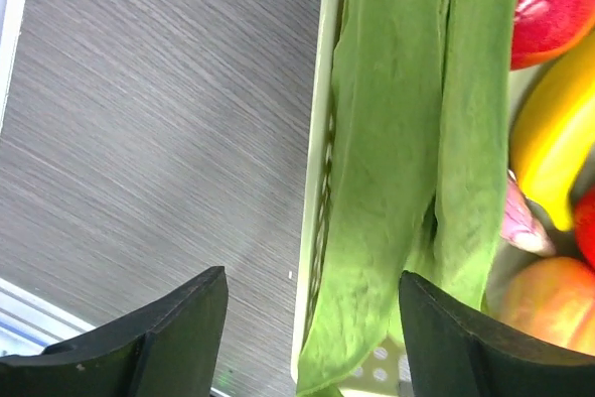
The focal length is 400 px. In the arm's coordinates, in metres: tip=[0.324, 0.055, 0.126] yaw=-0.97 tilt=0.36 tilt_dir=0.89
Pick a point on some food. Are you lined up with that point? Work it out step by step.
Food: at (586, 88)
Spot straight below the gripper: (319, 238)
Offset right in the image ≈ 0.112 m
Offset up in the image ≈ 0.059 m
Image right, in the arm's axes = (cos(yaw), sin(yaw)) = (cos(-0.97), sin(-0.97)) = (0.565, -0.825)
Image up, in the arm's axes = (-sin(yaw), cos(yaw)) = (0.825, 0.565)
Move = offset right * image right + offset up * image up = 0.112 * (0.565, -0.825) + 0.059 * (0.825, 0.565) = (0.112, -0.059) m
Target = tip + move = (0.324, 0.055) + (0.112, -0.059) = (0.436, -0.004) m
Distance to move = sqrt(0.112^2 + (-0.059)^2) = 0.127 m
Lined up (within 0.02 m)? 0.127 >= 0.02, so no
